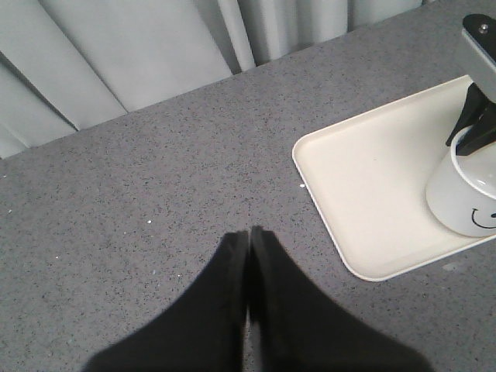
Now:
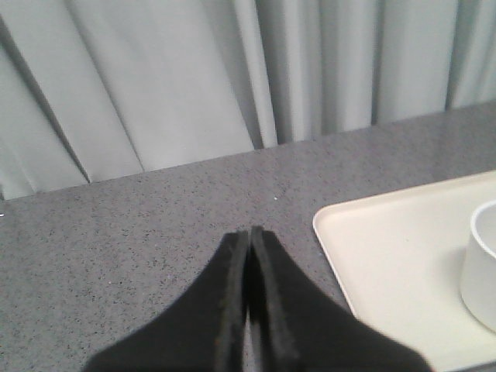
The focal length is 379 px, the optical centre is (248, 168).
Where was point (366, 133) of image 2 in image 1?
[343, 43]
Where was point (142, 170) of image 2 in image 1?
[125, 112]
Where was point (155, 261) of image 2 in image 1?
[160, 208]
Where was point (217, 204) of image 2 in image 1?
[205, 144]
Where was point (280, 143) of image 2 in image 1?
[257, 64]
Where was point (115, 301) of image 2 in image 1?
[134, 250]
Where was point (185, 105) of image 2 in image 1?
[155, 44]
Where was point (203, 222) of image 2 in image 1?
[195, 164]
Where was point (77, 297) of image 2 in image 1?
[100, 249]
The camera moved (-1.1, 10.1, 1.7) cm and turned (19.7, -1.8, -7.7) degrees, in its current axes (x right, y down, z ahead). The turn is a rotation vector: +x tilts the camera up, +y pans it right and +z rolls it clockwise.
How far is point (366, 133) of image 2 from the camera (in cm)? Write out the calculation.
Match in image 1: (343, 43)
Lens distortion: small
Without the rotation = (343, 43) rotated by (-19.7, 1.8, 7.7) degrees = (358, 191)
Disparity in y = 191 − 133 = 58 px
Pixels from centre = 191 − 168 = 23 px
Depth = (focal length × move down − pixels from centre × move ahead) ÷ disparity = (379 × 10.1 − 23 × 1.7) ÷ 58 = (3827.9 − 39.1) ÷ 58 = 3788.8 ÷ 58 = 65.3 cm
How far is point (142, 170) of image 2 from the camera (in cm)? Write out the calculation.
Match in image 1: (125, 112)
Lens distortion: small
Without the rotation = (125, 112) rotated by (-19.7, 1.8, 7.7) degrees = (138, 228)
Disparity in y = 228 − 170 = 58 px
Pixels from centre = 228 − 168 = 60 px
Depth = (focal length × move down − pixels from centre × move ahead) ÷ disparity = (379 × 10.1 − 60 × 1.7) ÷ 58 = (3827.9 − 102) ÷ 58 = 3725.9 ÷ 58 = 64.2 cm
